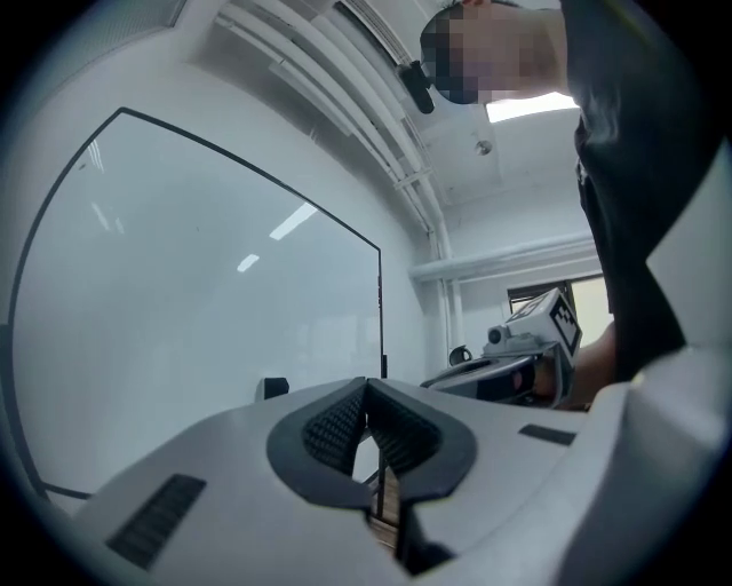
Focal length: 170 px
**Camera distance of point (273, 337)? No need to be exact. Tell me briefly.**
Maybe 43 centimetres.

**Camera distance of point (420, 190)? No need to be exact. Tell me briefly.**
Maybe 201 centimetres.

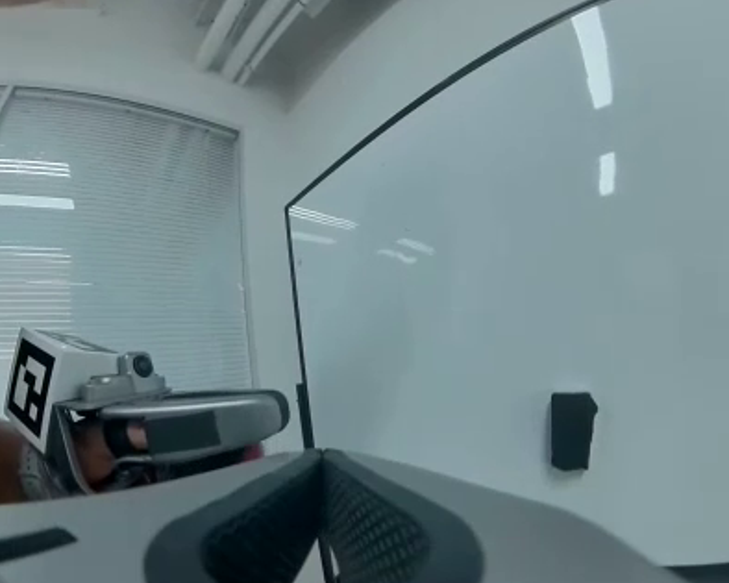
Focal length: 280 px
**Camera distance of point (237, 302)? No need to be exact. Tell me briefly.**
Maybe 107 centimetres.

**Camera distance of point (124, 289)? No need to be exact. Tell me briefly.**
Maybe 77 centimetres.

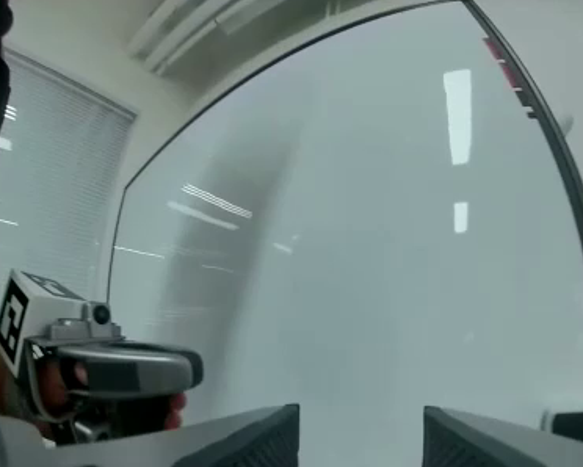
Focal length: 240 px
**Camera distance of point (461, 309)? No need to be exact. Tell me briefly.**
Maybe 17 centimetres.

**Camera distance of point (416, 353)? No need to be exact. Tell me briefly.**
Maybe 18 centimetres.

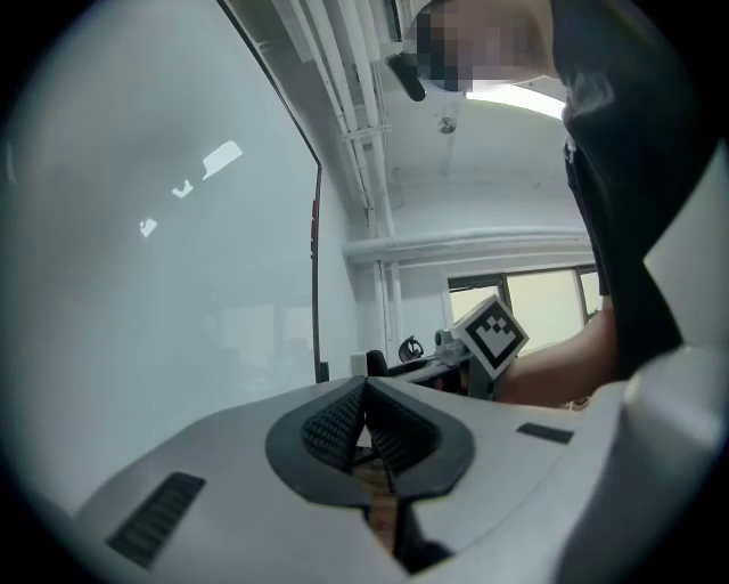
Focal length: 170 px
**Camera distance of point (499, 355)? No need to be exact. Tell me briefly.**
Maybe 14 centimetres.

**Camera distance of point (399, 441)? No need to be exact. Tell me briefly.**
Maybe 7 centimetres.

